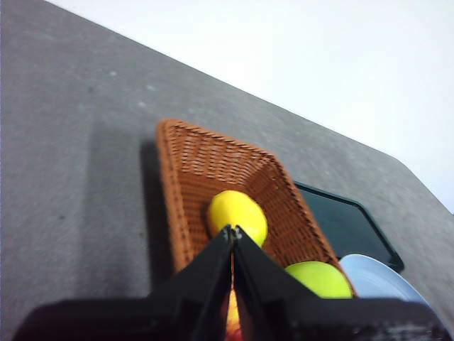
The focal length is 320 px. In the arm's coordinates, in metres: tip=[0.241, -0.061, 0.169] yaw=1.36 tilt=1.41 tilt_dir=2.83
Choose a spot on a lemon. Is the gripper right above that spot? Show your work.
Lemon: pixel (238, 217)
Spot straight below the gripper: below the image
Gap right in the image ≈ 0.063 m
Gap up in the image ≈ 0.151 m
Image right, in the arm's axes = (cos(yaw), sin(yaw)) = (cos(1.36), sin(1.36)) = (0.209, 0.978)
Image up, in the arm's axes = (-sin(yaw), cos(yaw)) = (-0.978, 0.209)
Move = gap right × image right + gap up × image up = 0.063 × (0.209, 0.978) + 0.151 × (-0.978, 0.209) = (-0.135, 0.093) m
Target = tip + move = (0.241, -0.061) + (-0.135, 0.093) = (0.106, 0.032) m
Distance to move = √((-0.135)² + 0.093²) = 0.164 m
Lined up (within 0.02 m)? 0.164 ≥ 0.02, so no
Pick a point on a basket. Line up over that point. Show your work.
Basket: pixel (206, 170)
Spot straight below the gripper: below the image
Gap right in the image ≈ 0.036 m
Gap up in the image ≈ 0.273 m
Image right, in the arm's axes = (cos(yaw), sin(yaw)) = (cos(1.36), sin(1.36)) = (0.209, 0.978)
Image up, in the arm's axes = (-sin(yaw), cos(yaw)) = (-0.978, 0.209)
Move = gap right × image right + gap up × image up = 0.036 × (0.209, 0.978) + 0.273 × (-0.978, 0.209) = (-0.259, 0.092) m
Target = tip + move = (0.241, -0.061) + (-0.259, 0.092) = (-0.018, 0.031) m
Distance to move = √((-0.259)² + 0.092²) = 0.275 m
Already lined up (within 0.02 m)? 0.275 ≥ 0.02, so no
